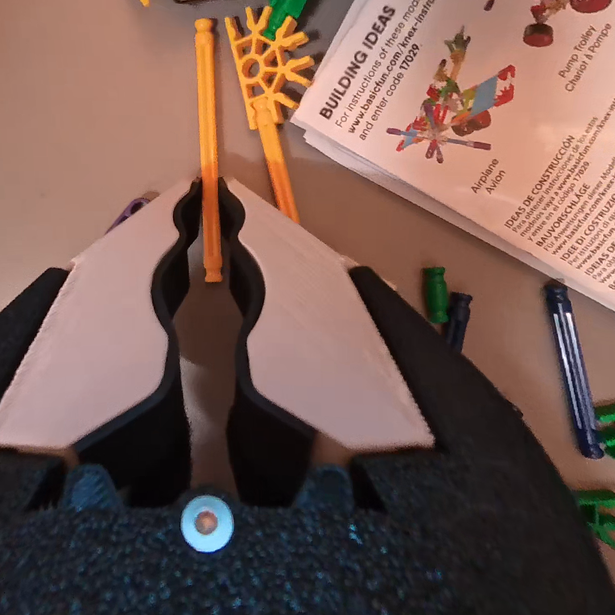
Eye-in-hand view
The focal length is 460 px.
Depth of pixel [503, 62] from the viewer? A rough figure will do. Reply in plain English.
The camera is separated from pixel [503, 62] by 6 in.
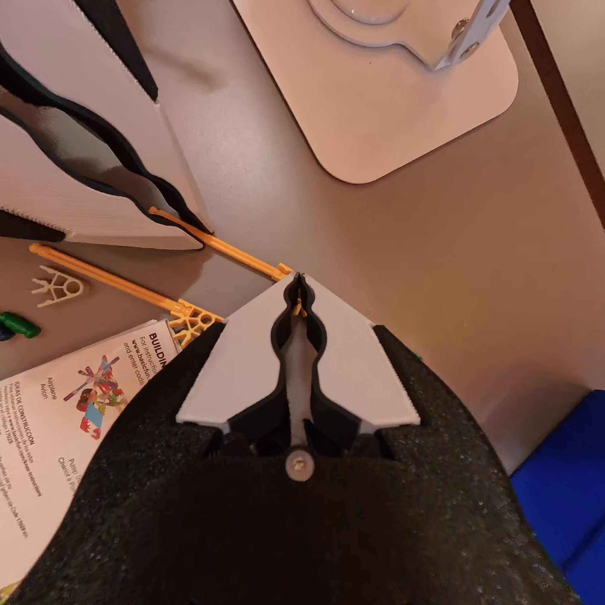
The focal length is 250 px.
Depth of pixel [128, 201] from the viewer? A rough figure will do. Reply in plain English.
The camera is separated from pixel [128, 201] by 4 in.
